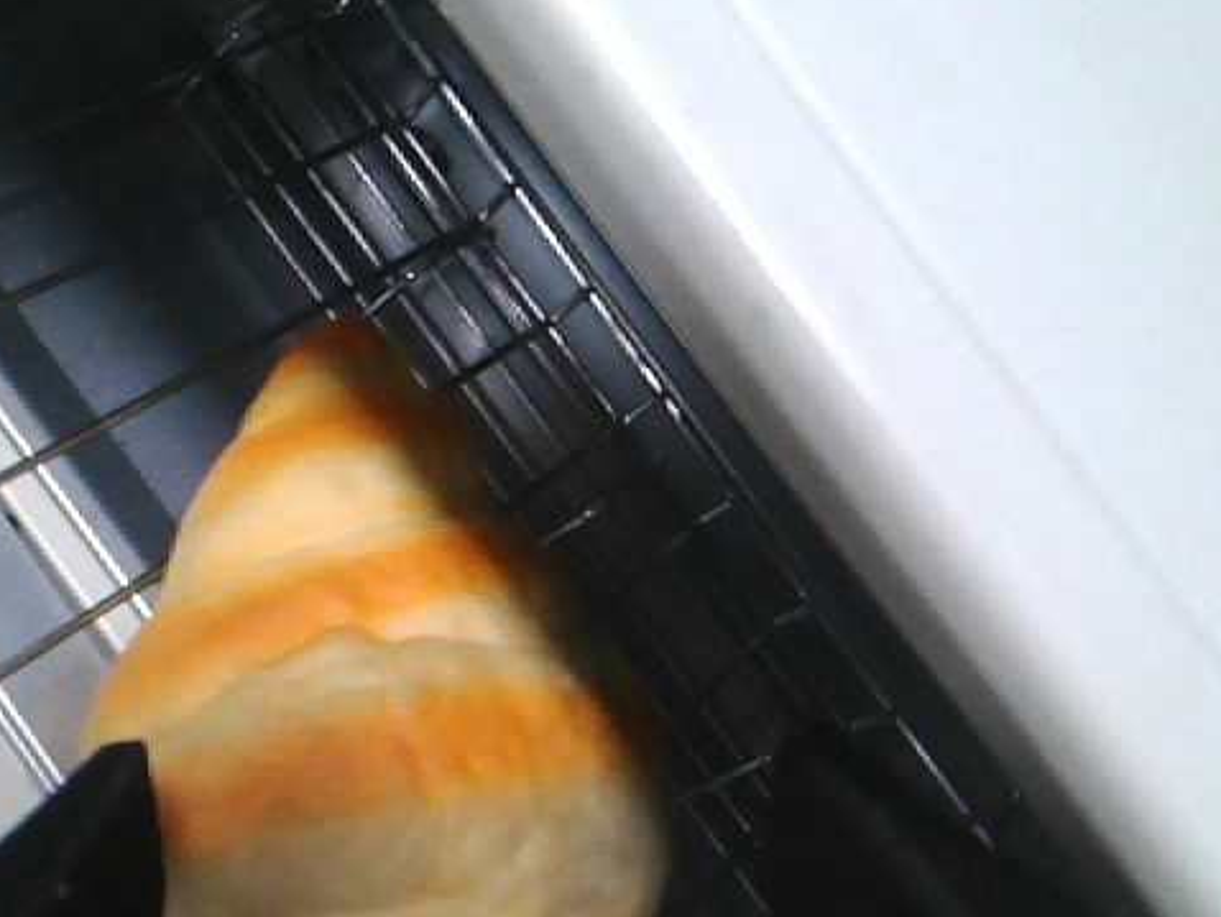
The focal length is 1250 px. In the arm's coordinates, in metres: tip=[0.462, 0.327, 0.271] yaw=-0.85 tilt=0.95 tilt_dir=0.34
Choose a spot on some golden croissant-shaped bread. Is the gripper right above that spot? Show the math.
Golden croissant-shaped bread: at (407, 816)
Spot straight below the gripper: (409, 860)
Gap right in the picture ≈ -0.001 m
Gap up in the picture ≈ 0.005 m
Picture right, in the arm's axes = (cos(yaw), sin(yaw)) = (cos(-0.85), sin(-0.85)) = (0.660, -0.751)
Picture up, in the arm's axes = (-sin(yaw), cos(yaw)) = (0.751, 0.660)
Move = gap right * picture right + gap up * picture up = -0.001 * (0.660, -0.751) + 0.005 * (0.751, 0.660) = (0.003, 0.004) m
Target = tip + move = (0.462, 0.327) + (0.003, 0.004) = (0.465, 0.331) m
Length of the move = sqrt(0.003^2 + 0.004^2) = 0.005 m
Lined up (within 0.02 m)? 0.005 < 0.02, so yes
